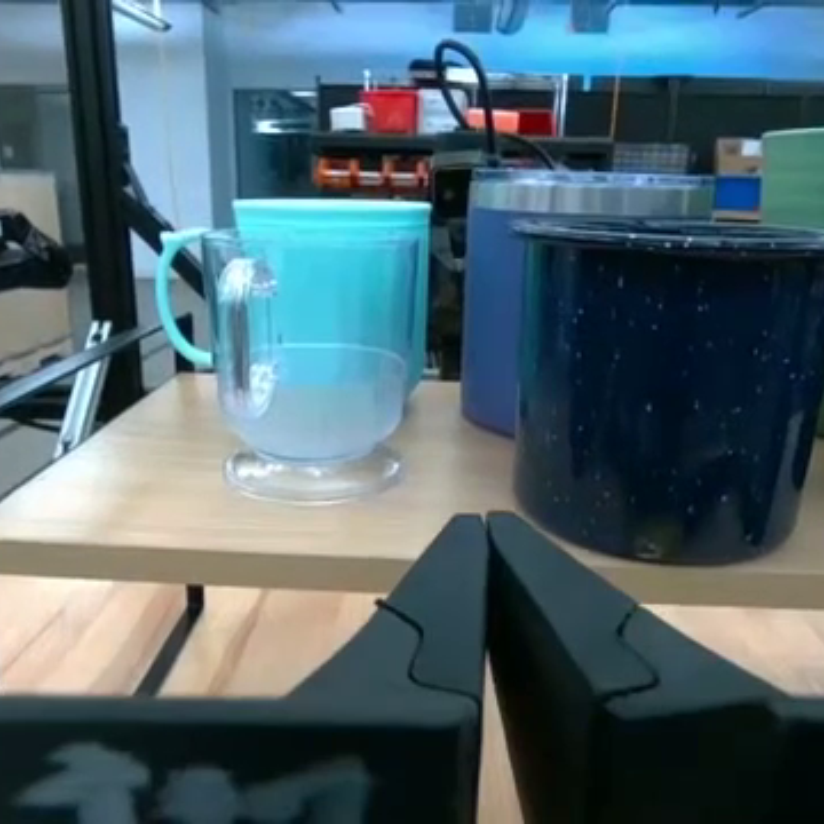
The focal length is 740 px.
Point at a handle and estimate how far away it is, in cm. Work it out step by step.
Location: (246, 282)
Endpoints: (244, 259), (248, 417)
Size in pixels = sqrt((248 - 244)^2 + (417 - 259)^2) = 158 px
Real size: about 4.5 cm
Depth = focal length * real size / size in pixels = 740 * 4.5 / 158 = 21.1 cm
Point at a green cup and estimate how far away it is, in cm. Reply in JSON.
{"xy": [820, 161], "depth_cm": 27.7}
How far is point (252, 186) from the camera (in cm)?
516.6
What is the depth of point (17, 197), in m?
3.87
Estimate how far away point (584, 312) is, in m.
0.19
